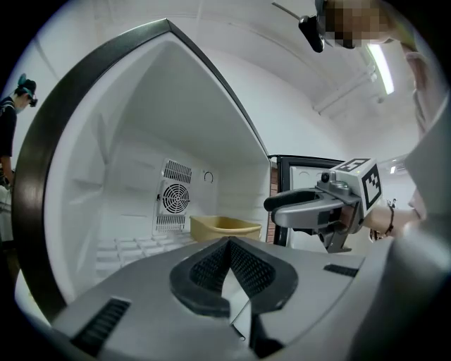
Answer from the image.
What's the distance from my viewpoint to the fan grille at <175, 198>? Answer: Maybe 267 millimetres.
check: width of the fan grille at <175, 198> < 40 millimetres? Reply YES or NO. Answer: NO.
